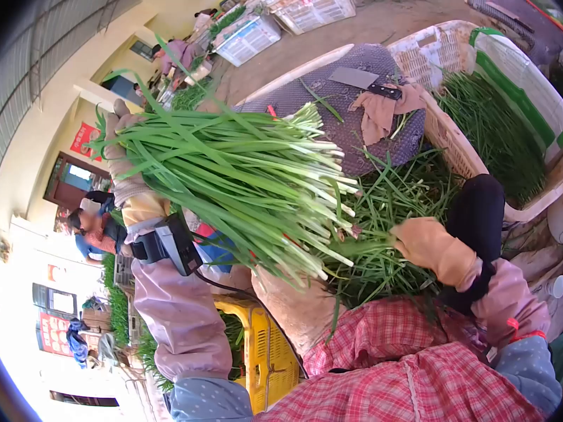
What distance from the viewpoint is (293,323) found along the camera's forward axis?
1.411ft

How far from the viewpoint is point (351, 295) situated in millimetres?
508

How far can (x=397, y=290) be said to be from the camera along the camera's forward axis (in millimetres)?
401

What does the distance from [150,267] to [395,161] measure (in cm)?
49.0

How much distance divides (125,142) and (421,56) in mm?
930

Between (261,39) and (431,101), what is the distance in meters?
1.994

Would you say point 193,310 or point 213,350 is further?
point 193,310

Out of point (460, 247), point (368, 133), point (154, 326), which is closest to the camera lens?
point (154, 326)

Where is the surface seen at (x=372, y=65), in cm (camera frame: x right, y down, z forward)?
(27.1, -44.4, 50.9)

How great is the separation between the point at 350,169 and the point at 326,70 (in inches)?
15.93

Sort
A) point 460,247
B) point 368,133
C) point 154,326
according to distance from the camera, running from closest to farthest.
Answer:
point 154,326
point 460,247
point 368,133

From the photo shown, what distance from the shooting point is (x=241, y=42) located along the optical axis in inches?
64.58

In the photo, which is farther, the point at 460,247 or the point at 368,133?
the point at 368,133

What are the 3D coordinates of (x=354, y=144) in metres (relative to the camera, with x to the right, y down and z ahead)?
(0.175, -0.159, 0.483)

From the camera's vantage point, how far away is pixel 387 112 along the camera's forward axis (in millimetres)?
440

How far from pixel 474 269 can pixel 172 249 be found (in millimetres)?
378

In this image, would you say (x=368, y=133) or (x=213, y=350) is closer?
(x=213, y=350)

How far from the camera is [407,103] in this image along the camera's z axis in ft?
1.348

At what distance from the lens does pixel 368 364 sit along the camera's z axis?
265 millimetres

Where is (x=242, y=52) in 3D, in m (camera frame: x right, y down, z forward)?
(-0.434, -1.630, 1.770)

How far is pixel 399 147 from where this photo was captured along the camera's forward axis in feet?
1.379

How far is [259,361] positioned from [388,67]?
979 millimetres

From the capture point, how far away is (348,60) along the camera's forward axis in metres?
0.574
